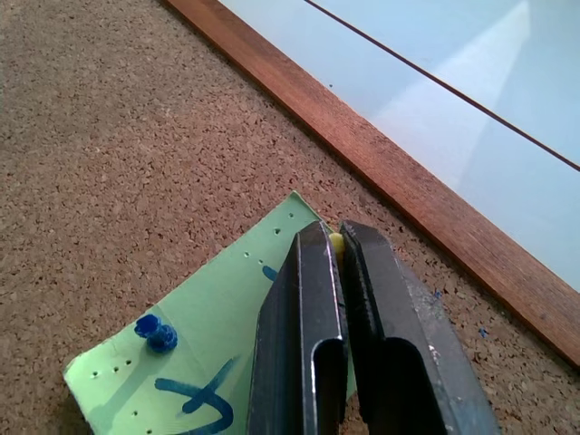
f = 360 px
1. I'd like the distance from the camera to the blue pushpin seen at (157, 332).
0.082 m
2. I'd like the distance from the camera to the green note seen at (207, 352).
0.091 m
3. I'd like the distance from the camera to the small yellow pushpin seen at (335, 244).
0.090 m
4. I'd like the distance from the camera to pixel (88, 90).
0.136 m
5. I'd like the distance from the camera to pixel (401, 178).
0.116 m
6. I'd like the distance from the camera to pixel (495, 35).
0.177 m
